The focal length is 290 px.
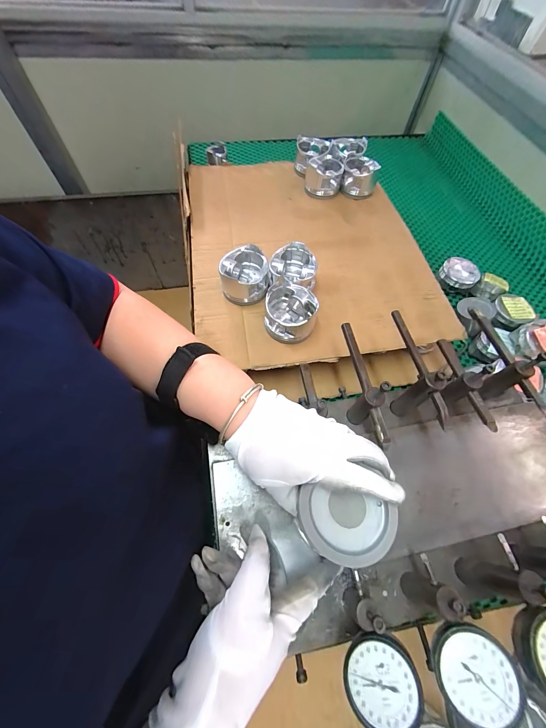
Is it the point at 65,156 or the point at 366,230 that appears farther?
the point at 65,156

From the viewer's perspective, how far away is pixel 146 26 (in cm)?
71.6

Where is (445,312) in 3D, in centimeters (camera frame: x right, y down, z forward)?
(32.0, -9.8, 52.4)

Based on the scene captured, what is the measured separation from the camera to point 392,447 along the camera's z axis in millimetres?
344

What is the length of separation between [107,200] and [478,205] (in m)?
1.21

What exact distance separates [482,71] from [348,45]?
0.39m

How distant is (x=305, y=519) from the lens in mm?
253

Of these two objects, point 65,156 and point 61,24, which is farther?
point 65,156

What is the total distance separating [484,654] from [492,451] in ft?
0.67

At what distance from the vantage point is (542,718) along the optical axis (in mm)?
323

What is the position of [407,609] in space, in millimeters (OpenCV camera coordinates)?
(130, 235, 290)

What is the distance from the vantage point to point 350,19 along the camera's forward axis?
738 millimetres

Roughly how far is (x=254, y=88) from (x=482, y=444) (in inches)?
46.77

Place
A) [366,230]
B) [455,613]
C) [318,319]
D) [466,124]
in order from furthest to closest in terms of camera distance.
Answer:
[466,124] → [366,230] → [318,319] → [455,613]

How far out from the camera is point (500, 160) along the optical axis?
0.91 metres

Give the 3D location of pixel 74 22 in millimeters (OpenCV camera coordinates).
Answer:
(-557, -956, 745)

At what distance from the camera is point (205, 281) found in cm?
53.6

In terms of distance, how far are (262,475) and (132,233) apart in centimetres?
117.8

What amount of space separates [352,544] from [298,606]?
63 millimetres

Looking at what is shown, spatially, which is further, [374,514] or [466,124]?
[466,124]

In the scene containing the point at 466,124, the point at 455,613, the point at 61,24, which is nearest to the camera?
the point at 455,613

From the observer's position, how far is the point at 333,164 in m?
0.65

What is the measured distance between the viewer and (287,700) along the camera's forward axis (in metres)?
0.37
